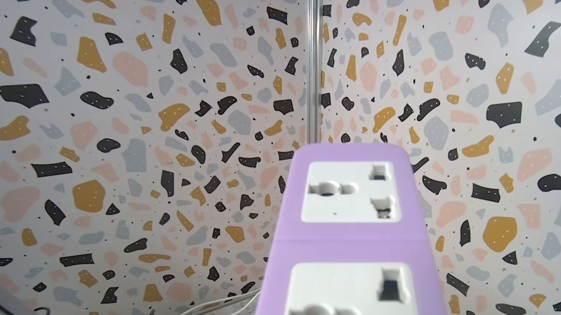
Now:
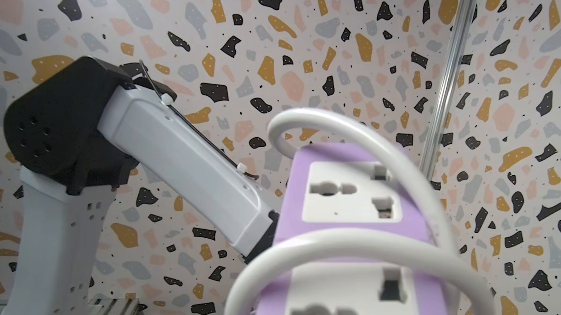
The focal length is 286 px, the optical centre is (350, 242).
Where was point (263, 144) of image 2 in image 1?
[117, 144]
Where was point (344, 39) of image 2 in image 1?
[180, 2]
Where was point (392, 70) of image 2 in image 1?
[250, 31]
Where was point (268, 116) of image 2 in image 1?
[111, 111]
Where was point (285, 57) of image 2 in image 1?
[109, 35]
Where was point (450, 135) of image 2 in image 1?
[327, 95]
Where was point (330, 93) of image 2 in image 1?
[182, 69]
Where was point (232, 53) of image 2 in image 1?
[30, 41]
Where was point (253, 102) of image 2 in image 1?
[85, 97]
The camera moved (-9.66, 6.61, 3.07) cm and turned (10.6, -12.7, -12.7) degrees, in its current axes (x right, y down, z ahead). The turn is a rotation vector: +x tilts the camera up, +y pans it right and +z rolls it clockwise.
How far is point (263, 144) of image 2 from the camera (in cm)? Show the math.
In image 1: (117, 144)
Lens distortion: small, but non-square pixels can throw off triangulation
Estimated depth ≈ 70.7 cm
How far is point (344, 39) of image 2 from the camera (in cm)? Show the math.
In image 1: (180, 2)
Lens distortion: small, but non-square pixels can throw off triangulation
Estimated depth ≈ 70.4 cm
